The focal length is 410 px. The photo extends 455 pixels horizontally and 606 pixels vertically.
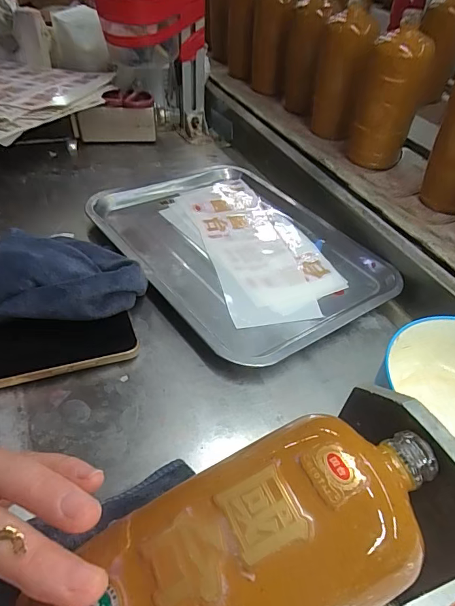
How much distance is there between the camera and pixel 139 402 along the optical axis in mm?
345

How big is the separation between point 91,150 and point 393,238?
1.707 ft

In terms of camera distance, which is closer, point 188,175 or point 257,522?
point 257,522

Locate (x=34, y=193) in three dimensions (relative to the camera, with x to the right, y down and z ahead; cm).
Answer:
(-27.1, -14.9, 59.8)

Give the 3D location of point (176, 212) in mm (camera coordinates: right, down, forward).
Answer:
(-70, -120, 579)

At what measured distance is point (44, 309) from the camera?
372 mm

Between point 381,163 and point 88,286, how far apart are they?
0.51 m

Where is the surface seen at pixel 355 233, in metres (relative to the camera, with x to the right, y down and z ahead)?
(0.166, -0.087, 0.535)

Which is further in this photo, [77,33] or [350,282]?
[77,33]

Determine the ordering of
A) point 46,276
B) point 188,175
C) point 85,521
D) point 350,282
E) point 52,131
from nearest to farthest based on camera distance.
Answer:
point 85,521 → point 46,276 → point 350,282 → point 188,175 → point 52,131

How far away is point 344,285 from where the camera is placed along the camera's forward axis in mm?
489

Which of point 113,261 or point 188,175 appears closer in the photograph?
point 113,261

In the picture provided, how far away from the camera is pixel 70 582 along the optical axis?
11.6 centimetres

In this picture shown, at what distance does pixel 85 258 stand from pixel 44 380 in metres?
0.13

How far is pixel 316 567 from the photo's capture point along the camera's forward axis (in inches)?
5.41

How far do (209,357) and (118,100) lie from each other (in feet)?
1.67

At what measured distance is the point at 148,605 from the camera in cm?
13.6

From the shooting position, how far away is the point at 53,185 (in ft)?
2.01

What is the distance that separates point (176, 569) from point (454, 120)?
0.60m

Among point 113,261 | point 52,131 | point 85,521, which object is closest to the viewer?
point 85,521

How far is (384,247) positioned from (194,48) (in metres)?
0.50

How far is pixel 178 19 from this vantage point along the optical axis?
0.67 metres

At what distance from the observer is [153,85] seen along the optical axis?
31.86 inches
